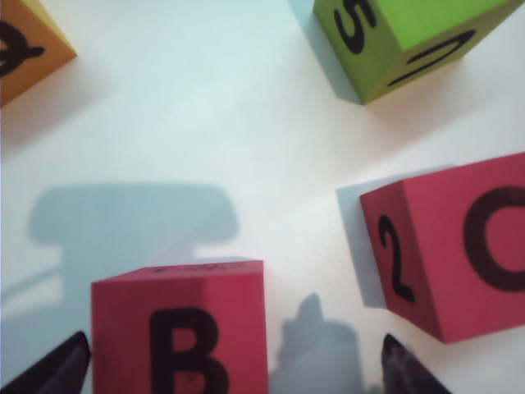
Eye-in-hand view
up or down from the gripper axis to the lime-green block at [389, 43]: Up
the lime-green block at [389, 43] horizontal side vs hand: Right
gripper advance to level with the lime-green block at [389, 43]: 7 cm
